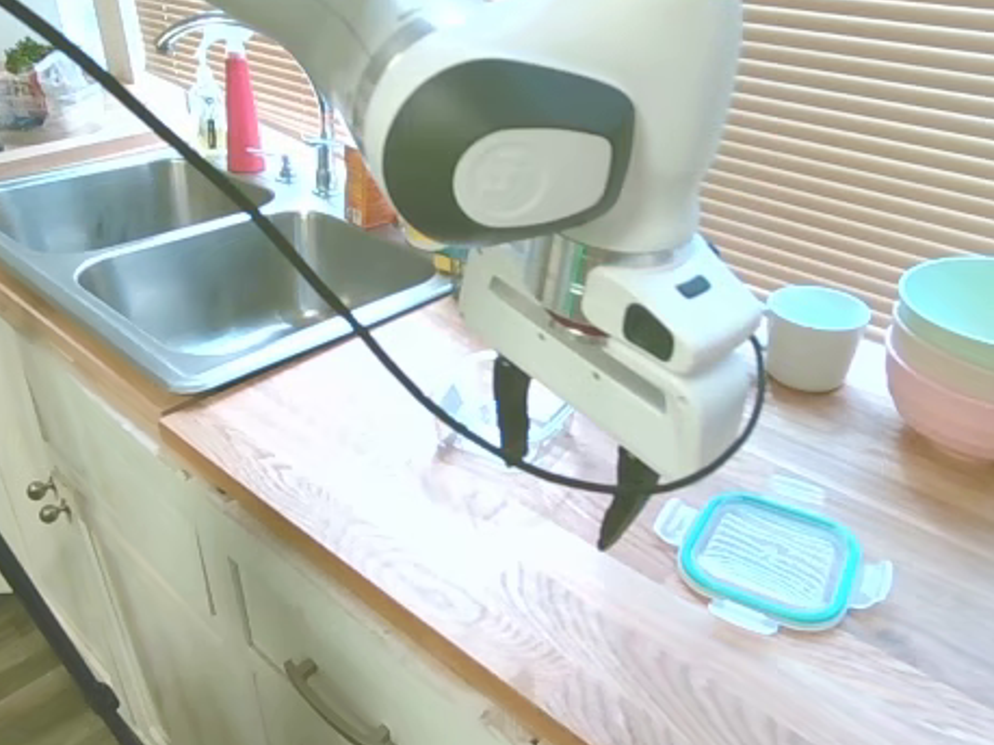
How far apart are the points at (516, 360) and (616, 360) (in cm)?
8.6
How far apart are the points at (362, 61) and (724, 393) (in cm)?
23.8
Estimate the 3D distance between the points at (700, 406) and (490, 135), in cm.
17.6
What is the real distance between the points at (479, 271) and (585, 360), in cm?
9.6
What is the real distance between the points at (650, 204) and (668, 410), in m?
0.11
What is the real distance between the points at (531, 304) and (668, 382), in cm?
11.2
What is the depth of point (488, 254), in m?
0.52
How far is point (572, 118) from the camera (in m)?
0.34
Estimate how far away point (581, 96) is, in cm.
34.4
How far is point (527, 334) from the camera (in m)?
0.51
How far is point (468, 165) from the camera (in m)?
0.34
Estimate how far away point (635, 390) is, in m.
0.46
